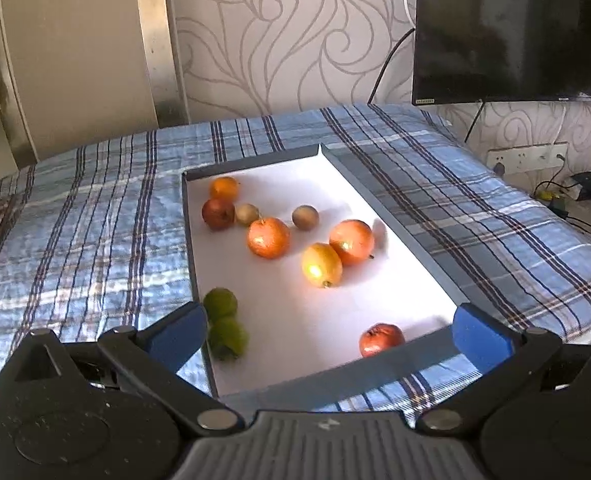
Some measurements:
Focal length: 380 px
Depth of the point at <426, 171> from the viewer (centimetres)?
The camera is 47.6 centimetres from the point at <426, 171>.
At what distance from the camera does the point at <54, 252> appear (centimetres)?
Around 40.0 centimetres.
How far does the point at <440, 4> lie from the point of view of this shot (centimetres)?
About 59.9 centimetres.
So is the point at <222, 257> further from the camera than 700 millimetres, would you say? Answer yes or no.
no
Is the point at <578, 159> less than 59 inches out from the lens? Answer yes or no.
yes
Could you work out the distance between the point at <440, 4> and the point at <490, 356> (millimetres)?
They're about 734 millimetres apart.
